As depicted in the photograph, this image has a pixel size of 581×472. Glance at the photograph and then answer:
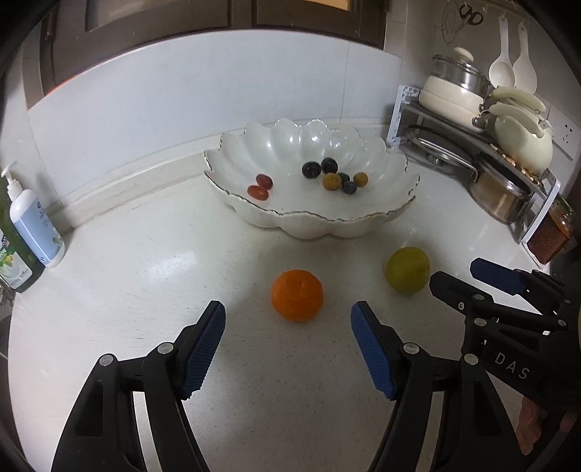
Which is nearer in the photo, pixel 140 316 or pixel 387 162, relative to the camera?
pixel 140 316

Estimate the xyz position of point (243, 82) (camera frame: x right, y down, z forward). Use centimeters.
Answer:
(-7.5, -26.8, 29.0)

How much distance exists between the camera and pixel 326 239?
0.860 ft

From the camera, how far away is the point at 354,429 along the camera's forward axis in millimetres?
127

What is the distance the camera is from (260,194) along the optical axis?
28.9cm

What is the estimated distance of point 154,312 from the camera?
19.0 cm

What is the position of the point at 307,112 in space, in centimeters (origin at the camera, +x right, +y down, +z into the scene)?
(3.7, -26.5, 38.6)

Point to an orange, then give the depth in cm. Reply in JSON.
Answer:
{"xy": [297, 295], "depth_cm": 17.6}

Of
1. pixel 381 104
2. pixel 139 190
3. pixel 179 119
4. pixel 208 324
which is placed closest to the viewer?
pixel 208 324

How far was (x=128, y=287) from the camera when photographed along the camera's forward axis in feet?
0.68

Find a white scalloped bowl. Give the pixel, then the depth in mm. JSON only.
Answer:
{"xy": [254, 214], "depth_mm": 215}

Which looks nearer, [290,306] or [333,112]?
[290,306]

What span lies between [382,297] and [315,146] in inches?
11.20

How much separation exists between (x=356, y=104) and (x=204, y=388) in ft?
1.84

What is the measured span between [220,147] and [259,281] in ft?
0.68

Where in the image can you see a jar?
(549, 236)

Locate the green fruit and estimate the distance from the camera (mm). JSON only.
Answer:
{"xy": [407, 269], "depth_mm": 193}

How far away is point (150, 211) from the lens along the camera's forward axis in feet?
0.96

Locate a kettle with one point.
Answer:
(508, 145)

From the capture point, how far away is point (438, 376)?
5.8 centimetres

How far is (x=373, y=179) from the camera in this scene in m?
0.32

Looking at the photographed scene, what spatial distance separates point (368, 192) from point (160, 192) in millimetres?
335
